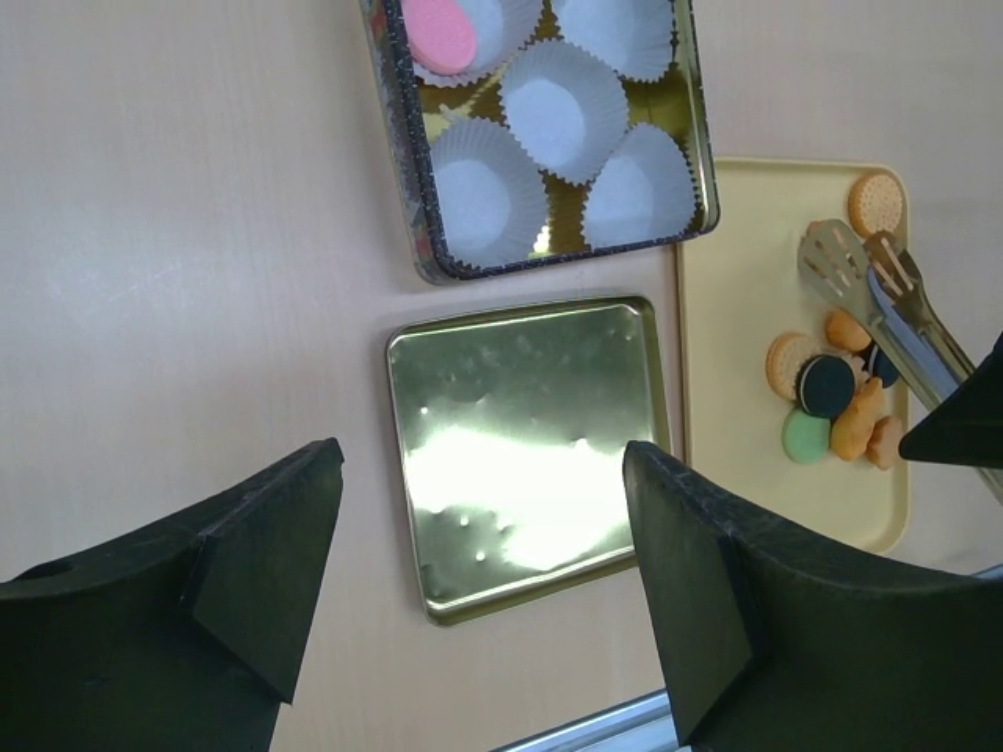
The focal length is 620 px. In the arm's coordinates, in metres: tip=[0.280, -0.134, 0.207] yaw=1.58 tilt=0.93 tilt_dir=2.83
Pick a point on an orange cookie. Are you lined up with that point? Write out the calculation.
Orange cookie: pixel (875, 207)
Where the gripper would land if it went straight down: (355, 406)
Offset right in the picture ≈ 0.384 m
Offset up in the picture ≈ 0.138 m
Picture right, in the arm's axes = (cos(yaw), sin(yaw)) = (cos(1.58), sin(1.58)) = (-0.009, 1.000)
Picture up, in the arm's axes = (-sin(yaw), cos(yaw)) = (-1.000, -0.009)
Move = offset right · picture right + offset up · picture up = 0.384 · (-0.009, 1.000) + 0.138 · (-1.000, -0.009) = (-0.141, 0.383) m
New position = tip + move = (0.280, -0.134) + (-0.141, 0.383) = (0.139, 0.249) m
Length of the move = √((-0.141)² + 0.383²) = 0.408 m
Lined up (within 0.02 m)? 0.408 ≥ 0.02, so no
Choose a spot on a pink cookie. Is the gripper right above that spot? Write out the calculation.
Pink cookie: pixel (441, 30)
Where the gripper would land if it went straight down: (355, 406)
Offset right in the picture ≈ 0.042 m
Offset up in the picture ≈ 0.196 m
Picture right, in the arm's axes = (cos(yaw), sin(yaw)) = (cos(1.58), sin(1.58)) = (-0.009, 1.000)
Picture up, in the arm's axes = (-sin(yaw), cos(yaw)) = (-1.000, -0.009)
Move = offset right · picture right + offset up · picture up = 0.042 · (-0.009, 1.000) + 0.196 · (-1.000, -0.009) = (-0.196, 0.040) m
New position = tip + move = (0.280, -0.134) + (-0.196, 0.040) = (0.084, -0.094) m
Length of the move = √((-0.196)² + 0.040²) = 0.200 m
Lined up (within 0.02 m)? 0.200 ≥ 0.02, so no
